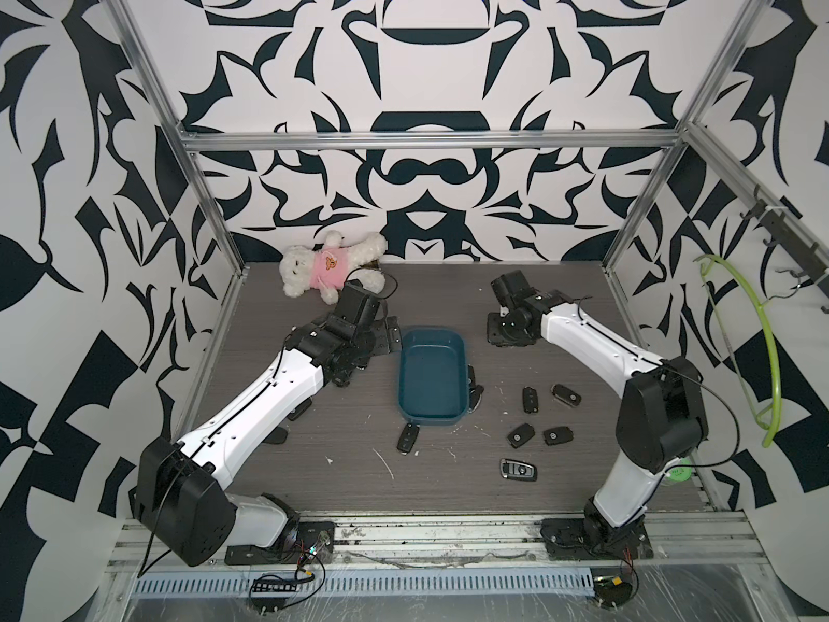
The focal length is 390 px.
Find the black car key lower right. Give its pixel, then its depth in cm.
(551, 436), 87.4 cm
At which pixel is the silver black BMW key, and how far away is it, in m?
(510, 468), 0.830 m
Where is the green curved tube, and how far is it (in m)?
(719, 258), 0.840 m
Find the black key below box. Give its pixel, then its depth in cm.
(410, 433), 87.9 cm
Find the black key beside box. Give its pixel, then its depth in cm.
(475, 390), 95.0 cm
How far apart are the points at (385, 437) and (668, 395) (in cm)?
56.7
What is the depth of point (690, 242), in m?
0.927
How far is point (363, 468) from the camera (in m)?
0.846
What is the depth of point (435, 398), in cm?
93.1
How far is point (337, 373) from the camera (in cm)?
56.0
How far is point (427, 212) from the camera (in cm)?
113.4
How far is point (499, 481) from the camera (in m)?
0.829
